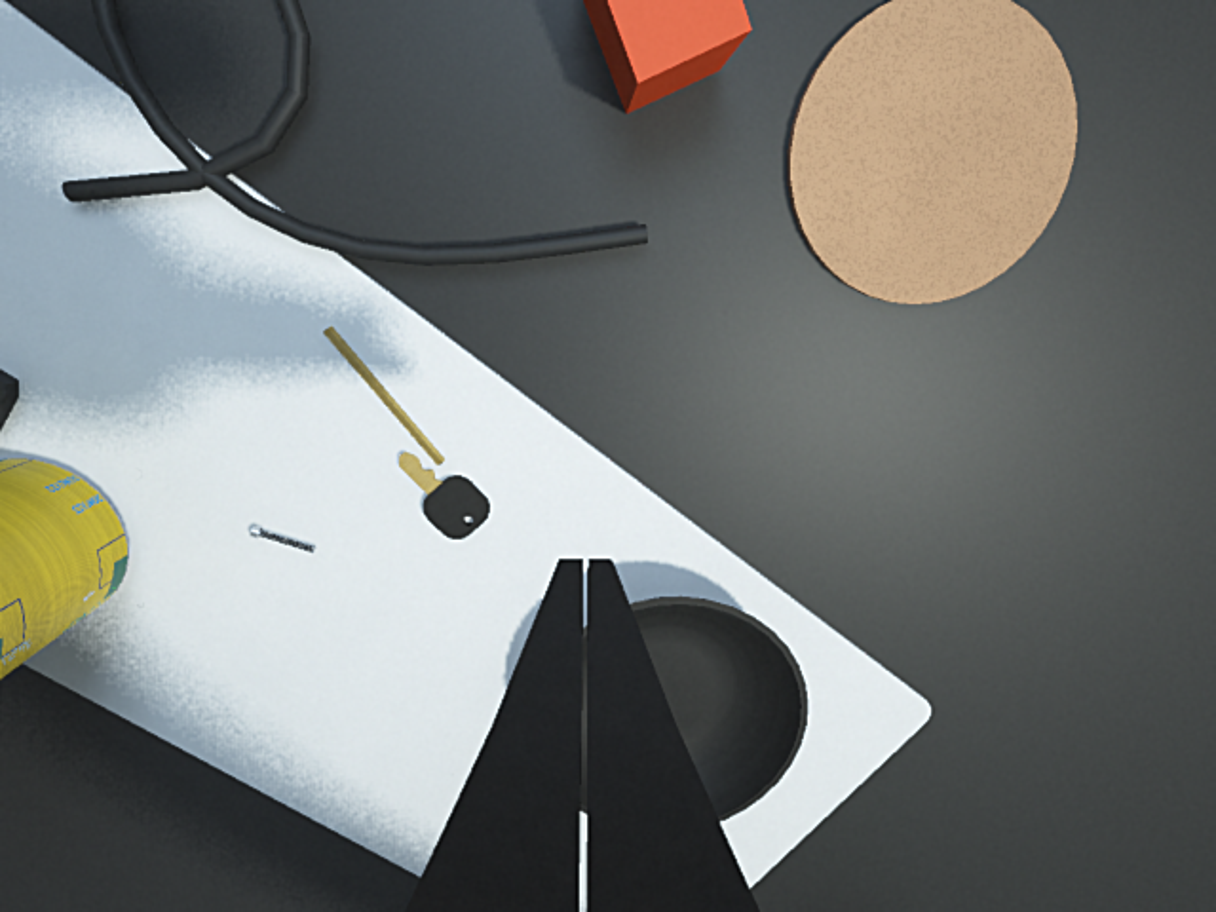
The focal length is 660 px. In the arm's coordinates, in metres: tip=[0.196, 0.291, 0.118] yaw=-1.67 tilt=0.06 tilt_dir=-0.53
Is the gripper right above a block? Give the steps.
Block: at (665, 42)
Spot straight below the gripper: (578, 419)
Offset right in the image ≈ 0.023 m
Offset up in the image ≈ 0.119 m
Image right, in the arm's axes = (cos(yaw), sin(yaw)) = (cos(-1.67), sin(-1.67)) = (-0.099, -0.995)
Image up, in the arm's axes = (-sin(yaw), cos(yaw)) = (0.995, -0.099)
Move = offset right · image right + offset up · image up = 0.023 · (-0.099, -0.995) + 0.119 · (0.995, -0.099) = (0.116, -0.035) m
New position = tip + move = (0.196, 0.291) + (0.116, -0.035) = (0.312, 0.256) m
Length of the move = √(0.116² + (-0.035)²) = 0.121 m
Lined up (within 0.02 m)? 0.121 ≥ 0.02, so no
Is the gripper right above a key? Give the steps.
Key: at (447, 498)
Spot straight below the gripper: (578, 419)
Offset right in the image ≈ -0.051 m
Offset up in the image ≈ -0.031 m
Image right, in the arm's axes = (cos(yaw), sin(yaw)) = (cos(-1.67), sin(-1.67)) = (-0.099, -0.995)
Image up, in the arm's axes = (-sin(yaw), cos(yaw)) = (0.995, -0.099)
Move = offset right · image right + offset up · image up = -0.051 · (-0.099, -0.995) + (-0.031) · (0.995, -0.099) = (-0.026, 0.054) m
New position = tip + move = (0.196, 0.291) + (-0.026, 0.054) = (0.170, 0.345) m
Length of the move = √((-0.026)² + 0.054²) = 0.060 m
Lined up (within 0.02 m)? 0.060 ≥ 0.02, so no
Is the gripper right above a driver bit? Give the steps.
Driver bit: at (382, 396)
Spot straight below the gripper: (578, 419)
Offset right in the image ≈ -0.073 m
Offset up in the image ≈ 0.010 m
Image right, in the arm's axes = (cos(yaw), sin(yaw)) = (cos(-1.67), sin(-1.67)) = (-0.099, -0.995)
Image up, in the arm's axes = (-sin(yaw), cos(yaw)) = (0.995, -0.099)
Move = offset right · image right + offset up · image up = -0.073 · (-0.099, -0.995) + 0.010 · (0.995, -0.099) = (0.017, 0.072) m
New position = tip + move = (0.196, 0.291) + (0.017, 0.072) = (0.213, 0.363) m
Length of the move = √(0.017² + 0.072²) = 0.074 m
Lined up (within 0.02 m)? 0.074 ≥ 0.02, so no
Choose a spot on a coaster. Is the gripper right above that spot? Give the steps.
Coaster: at (931, 147)
Spot straight below the gripper: (578, 419)
Offset right in the image ≈ 0.124 m
Offset up in the image ≈ 0.100 m
Image right, in the arm's axes = (cos(yaw), sin(yaw)) = (cos(-1.67), sin(-1.67)) = (-0.099, -0.995)
Image up, in the arm's axes = (-sin(yaw), cos(yaw)) = (0.995, -0.099)
Move = offset right · image right + offset up · image up = 0.124 · (-0.099, -0.995) + 0.100 · (0.995, -0.099) = (0.087, -0.133) m
New position = tip + move = (0.196, 0.291) + (0.087, -0.133) = (0.283, 0.158) m
Length of the move = √(0.087² + (-0.133)²) = 0.159 m
Lined up (within 0.02 m)? 0.159 ≥ 0.02, so no
